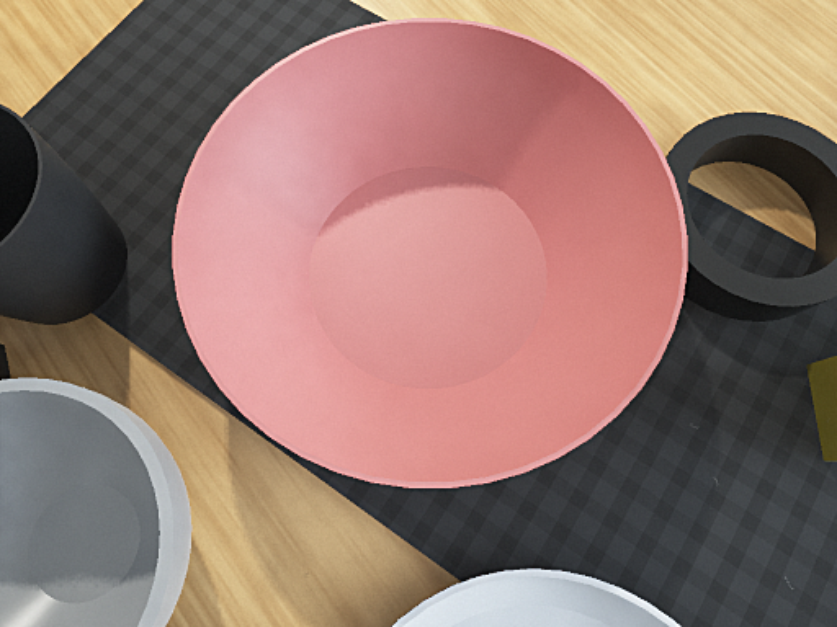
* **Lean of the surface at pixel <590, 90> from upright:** 25°
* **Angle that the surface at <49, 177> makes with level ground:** 89°
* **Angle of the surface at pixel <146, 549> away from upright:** 57°
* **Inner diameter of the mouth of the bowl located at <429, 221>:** 202 mm
